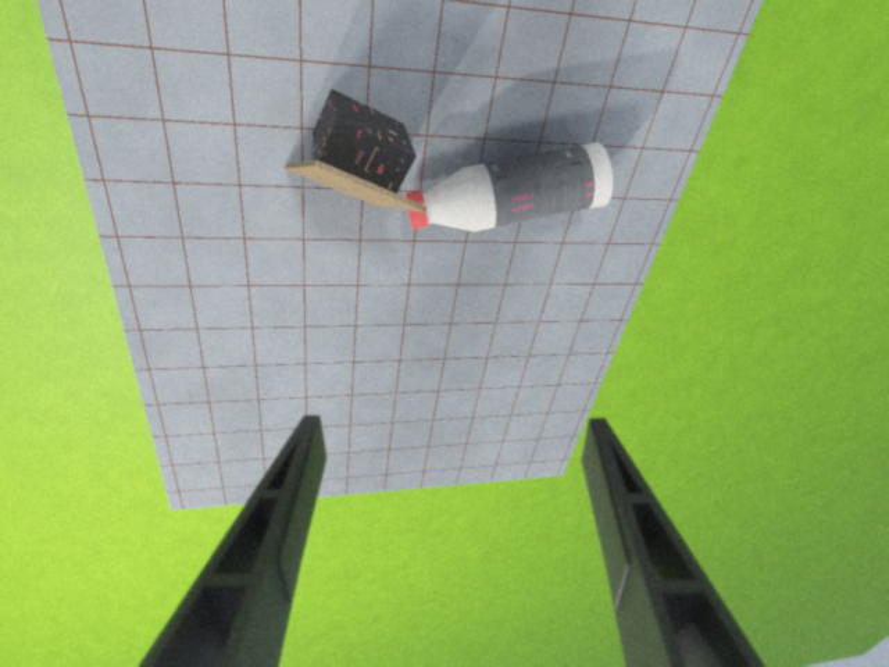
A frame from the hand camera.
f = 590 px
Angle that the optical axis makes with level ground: 48°
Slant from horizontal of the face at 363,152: 0°
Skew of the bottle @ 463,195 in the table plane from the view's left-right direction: 6°
